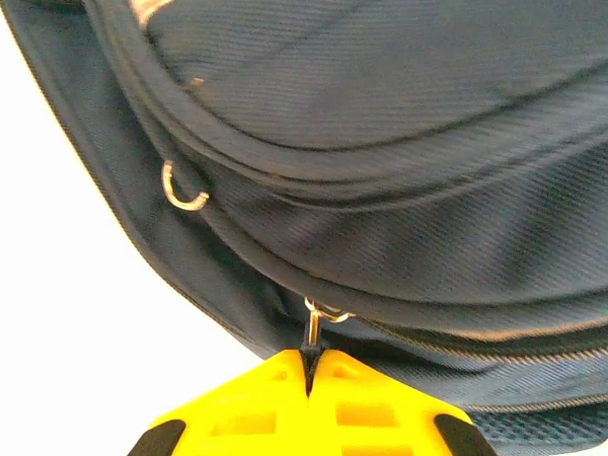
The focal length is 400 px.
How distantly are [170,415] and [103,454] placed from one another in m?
0.145

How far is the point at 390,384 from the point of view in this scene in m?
0.074

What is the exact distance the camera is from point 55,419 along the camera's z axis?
171 millimetres

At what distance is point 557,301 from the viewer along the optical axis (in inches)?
2.60

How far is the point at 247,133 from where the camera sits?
79mm

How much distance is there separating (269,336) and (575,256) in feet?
0.248

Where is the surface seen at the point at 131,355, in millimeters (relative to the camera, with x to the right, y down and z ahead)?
(-77, 56, 176)

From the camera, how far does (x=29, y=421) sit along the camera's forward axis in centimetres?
16.9

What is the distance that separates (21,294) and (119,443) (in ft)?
0.255

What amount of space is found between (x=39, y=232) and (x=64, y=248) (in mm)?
12

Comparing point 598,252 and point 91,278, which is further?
point 91,278

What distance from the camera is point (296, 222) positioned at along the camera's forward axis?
83 millimetres

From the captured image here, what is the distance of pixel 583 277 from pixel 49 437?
20.5cm

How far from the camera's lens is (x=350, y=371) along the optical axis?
0.263 feet

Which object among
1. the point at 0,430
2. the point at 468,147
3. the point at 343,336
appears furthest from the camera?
the point at 0,430

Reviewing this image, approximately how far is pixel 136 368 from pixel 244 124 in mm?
143

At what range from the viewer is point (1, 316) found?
0.549ft

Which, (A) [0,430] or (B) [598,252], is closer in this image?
(B) [598,252]

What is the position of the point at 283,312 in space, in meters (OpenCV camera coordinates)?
(-0.006, 0.024, 0.114)

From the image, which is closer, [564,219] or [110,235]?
[564,219]

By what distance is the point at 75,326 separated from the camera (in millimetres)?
172

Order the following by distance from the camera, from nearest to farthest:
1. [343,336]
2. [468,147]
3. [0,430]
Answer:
[468,147] → [343,336] → [0,430]

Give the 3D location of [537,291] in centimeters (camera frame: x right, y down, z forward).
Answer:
(3.9, 1.1, 6.7)
